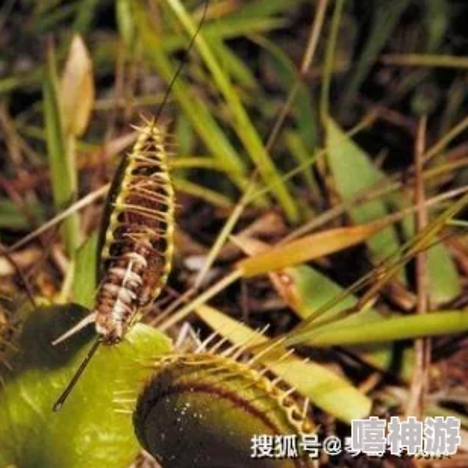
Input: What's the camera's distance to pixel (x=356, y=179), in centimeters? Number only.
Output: 25.9
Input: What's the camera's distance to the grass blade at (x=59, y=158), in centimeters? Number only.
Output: 25.4
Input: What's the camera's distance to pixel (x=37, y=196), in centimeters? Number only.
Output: 28.5
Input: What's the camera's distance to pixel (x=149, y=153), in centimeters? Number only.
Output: 18.7
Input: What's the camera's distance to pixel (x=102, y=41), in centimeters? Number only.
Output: 30.7
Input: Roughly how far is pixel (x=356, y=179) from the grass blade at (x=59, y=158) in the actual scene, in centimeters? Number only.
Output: 4.2
